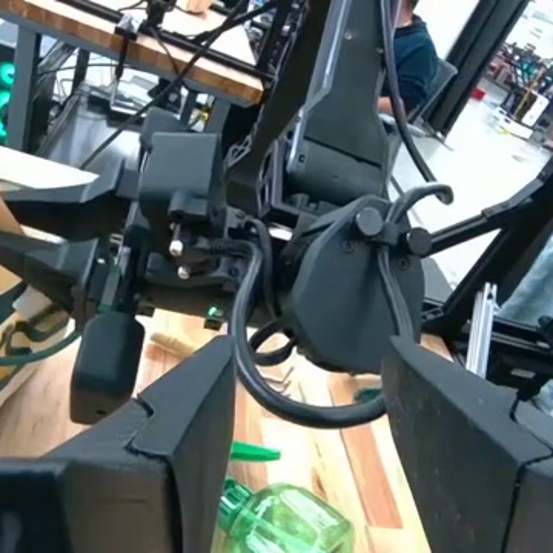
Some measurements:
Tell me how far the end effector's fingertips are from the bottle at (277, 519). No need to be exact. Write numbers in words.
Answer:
Twenty-six centimetres
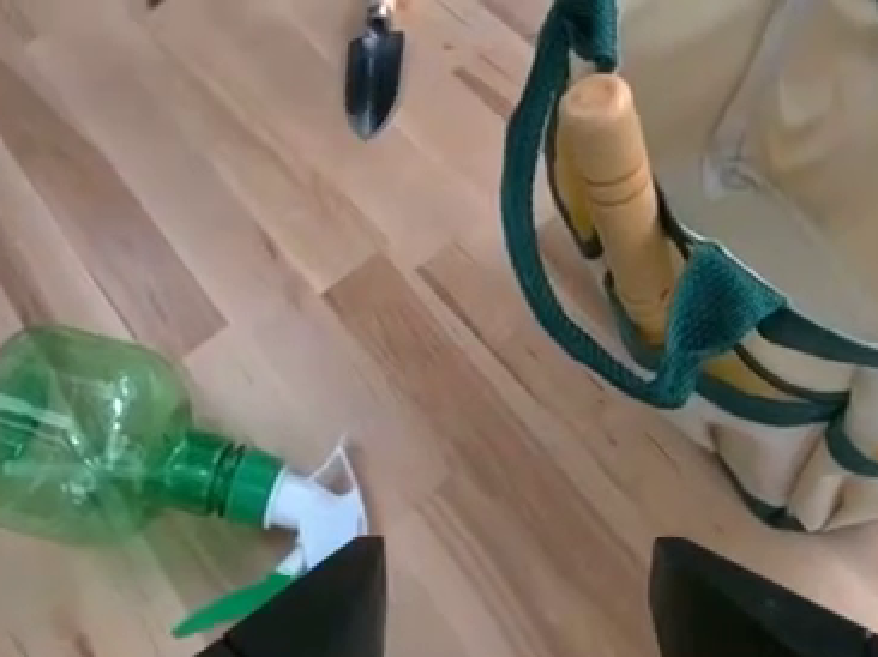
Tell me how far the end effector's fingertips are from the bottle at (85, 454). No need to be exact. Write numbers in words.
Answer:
Twenty-four centimetres
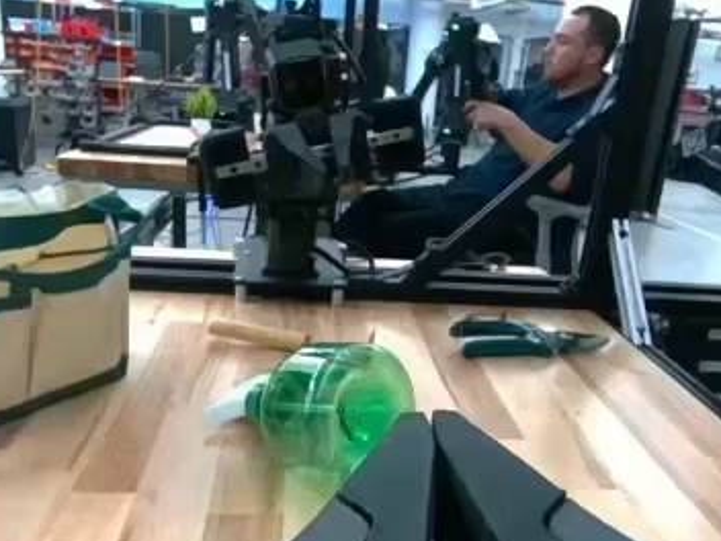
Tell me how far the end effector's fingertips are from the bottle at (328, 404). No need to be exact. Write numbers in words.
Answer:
Twenty-seven centimetres
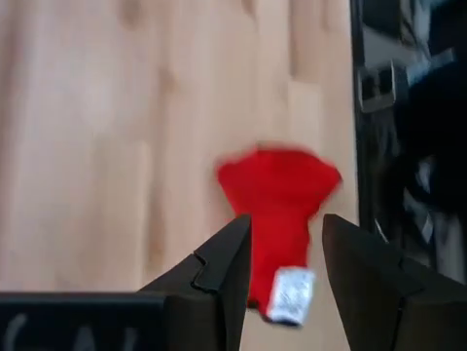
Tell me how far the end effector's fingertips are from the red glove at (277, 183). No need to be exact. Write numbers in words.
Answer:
Fourteen centimetres
